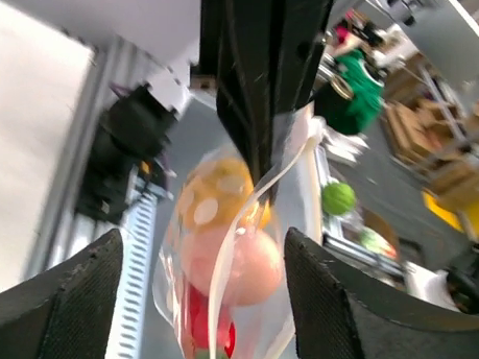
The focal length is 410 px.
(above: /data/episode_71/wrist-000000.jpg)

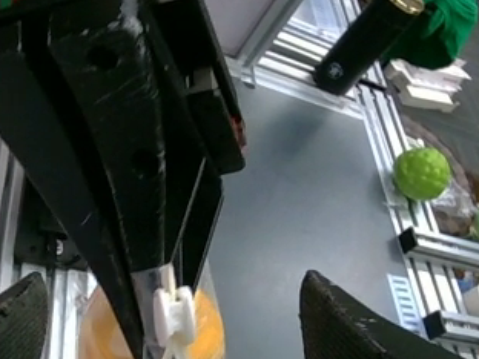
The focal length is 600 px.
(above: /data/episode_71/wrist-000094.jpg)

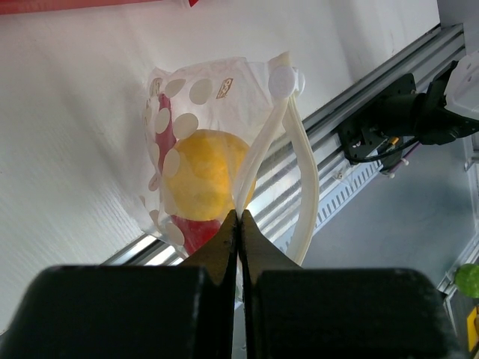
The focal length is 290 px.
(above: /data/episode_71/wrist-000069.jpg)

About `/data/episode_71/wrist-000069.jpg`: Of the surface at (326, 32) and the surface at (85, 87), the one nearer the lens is the surface at (85, 87).
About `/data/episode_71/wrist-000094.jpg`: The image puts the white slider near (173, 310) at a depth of sixteen centimetres.
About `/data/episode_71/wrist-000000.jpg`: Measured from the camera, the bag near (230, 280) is twenty-one centimetres away.
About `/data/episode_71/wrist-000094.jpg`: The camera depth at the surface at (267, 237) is seventy centimetres.
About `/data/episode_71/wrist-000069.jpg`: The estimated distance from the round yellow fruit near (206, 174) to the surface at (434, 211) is sixty-two centimetres.
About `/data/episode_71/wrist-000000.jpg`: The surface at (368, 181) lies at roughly three hundred thirty-four centimetres from the camera.
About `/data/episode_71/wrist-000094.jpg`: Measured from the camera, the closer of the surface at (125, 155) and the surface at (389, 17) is the surface at (125, 155).
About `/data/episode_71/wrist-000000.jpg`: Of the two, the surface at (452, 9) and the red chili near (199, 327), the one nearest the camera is the red chili near (199, 327).
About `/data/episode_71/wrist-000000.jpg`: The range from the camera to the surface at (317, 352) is eleven centimetres.
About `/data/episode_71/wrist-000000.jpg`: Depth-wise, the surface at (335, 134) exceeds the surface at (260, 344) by two hundred ninety-four centimetres.
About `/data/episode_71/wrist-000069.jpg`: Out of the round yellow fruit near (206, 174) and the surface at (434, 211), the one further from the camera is the surface at (434, 211).
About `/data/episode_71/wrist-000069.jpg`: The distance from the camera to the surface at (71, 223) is twenty-six centimetres.
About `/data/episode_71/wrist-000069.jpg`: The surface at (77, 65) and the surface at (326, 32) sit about thirty-one centimetres from each other.
